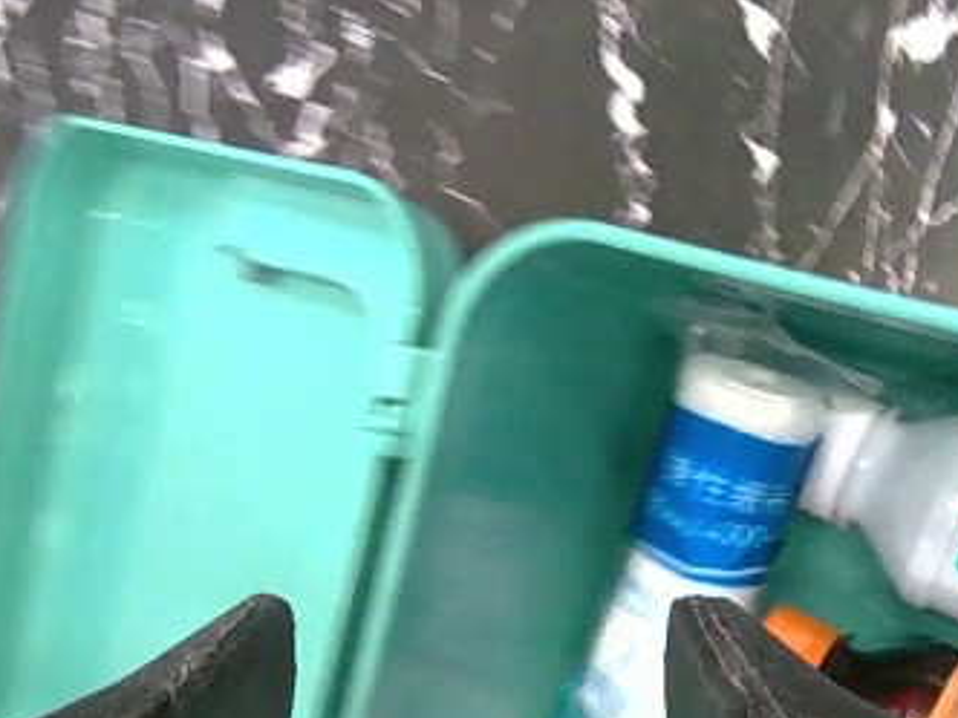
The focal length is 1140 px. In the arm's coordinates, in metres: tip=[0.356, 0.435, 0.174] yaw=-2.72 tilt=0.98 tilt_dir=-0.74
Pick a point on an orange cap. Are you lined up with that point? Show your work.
Orange cap: at (803, 621)
Where the gripper would land, going straight down: (716, 568)
Offset right in the image ≈ 0.009 m
Offset up in the image ≈ -0.014 m
Image right, in the arm's axes = (cos(yaw), sin(yaw)) = (cos(-2.72), sin(-2.72)) = (-0.912, -0.409)
Image up, in the arm's axes = (-sin(yaw), cos(yaw)) = (0.409, -0.912)
Move = offset right × image right + offset up × image up = 0.009 × (-0.912, -0.409) + (-0.014) × (0.409, -0.912) = (-0.014, 0.009) m
Goal = tip + move = (0.356, 0.435) + (-0.014, 0.009) = (0.342, 0.444) m
Distance to move = √((-0.014)² + 0.009²) = 0.017 m
Lined up (within 0.02 m)? 0.017 < 0.02, so yes
